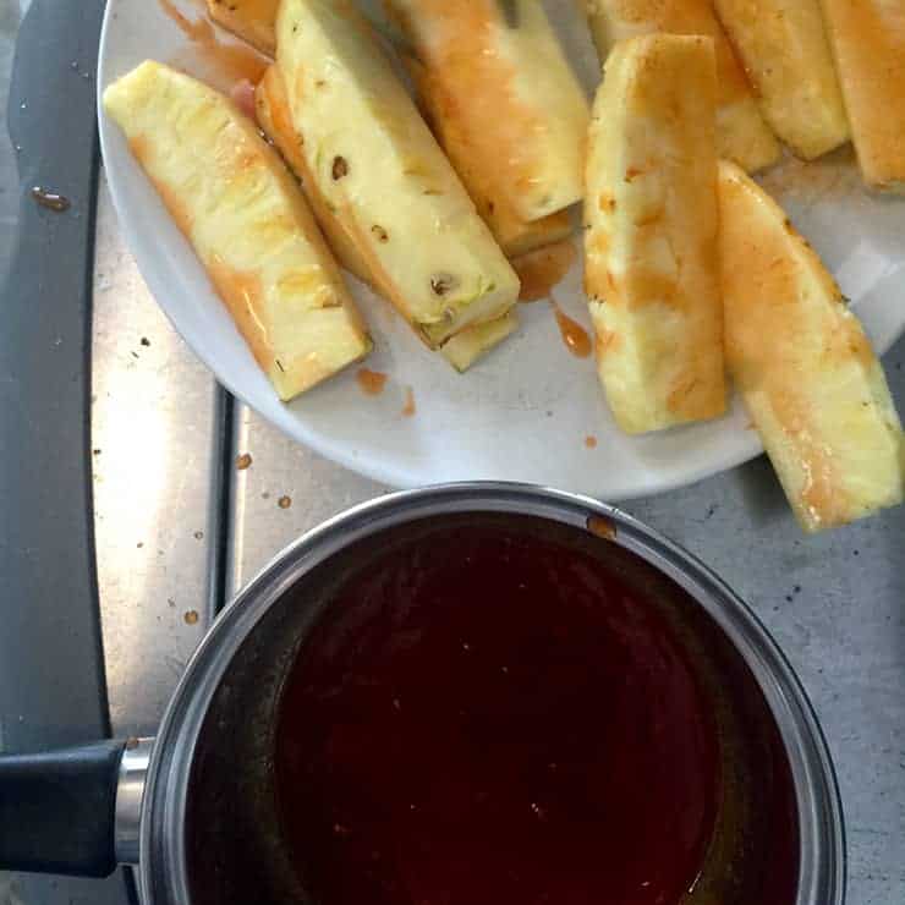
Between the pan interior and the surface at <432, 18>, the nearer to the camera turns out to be the pan interior.
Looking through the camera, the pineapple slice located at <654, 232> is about 40 cm away.
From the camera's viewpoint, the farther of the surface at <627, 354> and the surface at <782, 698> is the surface at <627, 354>.
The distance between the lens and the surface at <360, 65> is 41 cm.
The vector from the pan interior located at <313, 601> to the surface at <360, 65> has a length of 15 cm.
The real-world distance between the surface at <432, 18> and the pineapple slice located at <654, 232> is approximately 9 cm.
